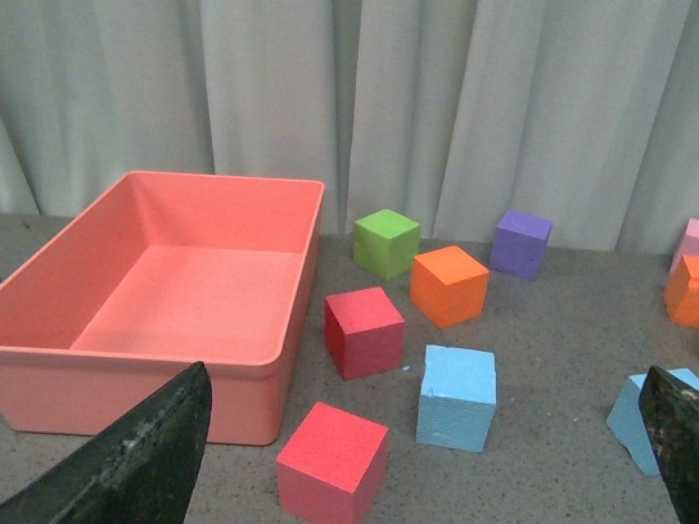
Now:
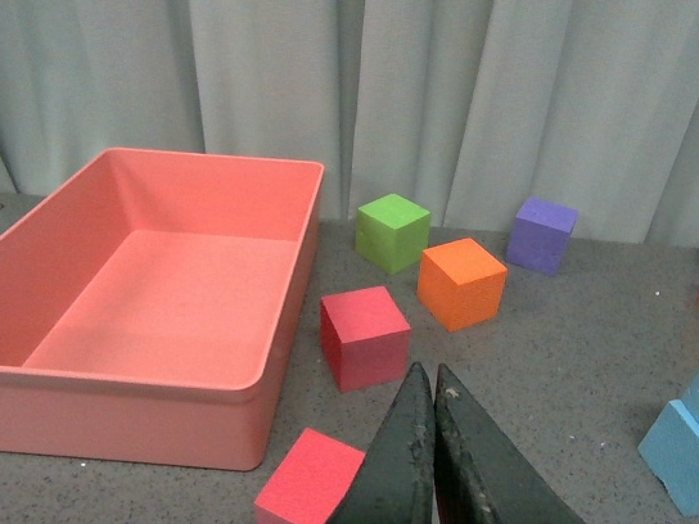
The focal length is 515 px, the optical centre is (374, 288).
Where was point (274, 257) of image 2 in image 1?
[279, 267]
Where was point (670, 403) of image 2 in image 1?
[630, 378]
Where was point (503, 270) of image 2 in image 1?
[485, 272]
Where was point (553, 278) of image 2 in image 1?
[532, 281]
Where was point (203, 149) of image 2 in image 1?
[214, 172]
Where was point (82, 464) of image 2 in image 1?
hidden
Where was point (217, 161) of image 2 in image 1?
[228, 181]
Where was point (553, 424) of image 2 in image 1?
[532, 404]
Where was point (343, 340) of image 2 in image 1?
[346, 332]
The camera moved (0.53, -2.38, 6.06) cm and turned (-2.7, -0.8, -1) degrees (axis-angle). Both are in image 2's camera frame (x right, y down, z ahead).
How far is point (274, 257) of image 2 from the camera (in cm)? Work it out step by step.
Match in image 1: (279, 267)
Lens distortion: small
Without the rotation = (279, 267) rotated by (2.7, 0.8, 1) degrees = (287, 241)
Disparity in y = 241 - 257 = -16 px
Pixels from centre = 241 - 288 = -47 px
Depth = (focal length × move down - pixels from centre × move ahead) / disparity = (515 × (-2.38) - (-47) × 6.06) / (-16) = (-1225.7 - (-284.82)) / (-16) = -940.88 / (-16) = 58.8 cm
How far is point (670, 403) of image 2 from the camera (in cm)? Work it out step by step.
Match in image 1: (630, 378)
Lens distortion: small
Without the rotation = (630, 378) rotated by (2.7, 0.8, 1) degrees = (636, 358)
Disparity in y = 358 - 403 = -45 px
Pixels from centre = 358 - 288 = 70 px
Depth = (focal length × move down - pixels from centre × move ahead) / disparity = (515 × (-2.38) - 70 × 6.06) / (-45) = (-1225.7 - 424.2) / (-45) = -1649.9 / (-45) = 36.7 cm
